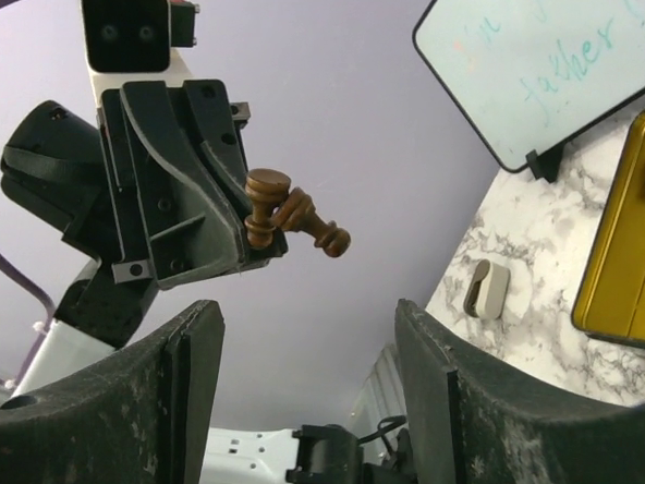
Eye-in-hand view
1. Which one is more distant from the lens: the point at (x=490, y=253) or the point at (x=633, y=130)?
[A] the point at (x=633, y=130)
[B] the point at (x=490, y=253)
B
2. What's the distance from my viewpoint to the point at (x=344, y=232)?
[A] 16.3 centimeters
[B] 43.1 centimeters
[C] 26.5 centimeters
A
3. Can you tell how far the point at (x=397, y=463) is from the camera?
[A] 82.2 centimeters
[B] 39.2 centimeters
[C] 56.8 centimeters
C
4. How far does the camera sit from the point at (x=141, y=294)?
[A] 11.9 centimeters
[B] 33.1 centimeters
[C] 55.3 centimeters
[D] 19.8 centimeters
B
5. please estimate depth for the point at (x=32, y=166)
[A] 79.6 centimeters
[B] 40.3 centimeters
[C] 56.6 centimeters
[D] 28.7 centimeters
D
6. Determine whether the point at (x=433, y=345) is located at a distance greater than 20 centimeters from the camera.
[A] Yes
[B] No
B
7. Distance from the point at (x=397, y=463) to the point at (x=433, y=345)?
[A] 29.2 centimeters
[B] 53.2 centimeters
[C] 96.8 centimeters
B
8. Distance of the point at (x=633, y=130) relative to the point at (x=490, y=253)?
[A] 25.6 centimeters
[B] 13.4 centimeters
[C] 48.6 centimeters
A
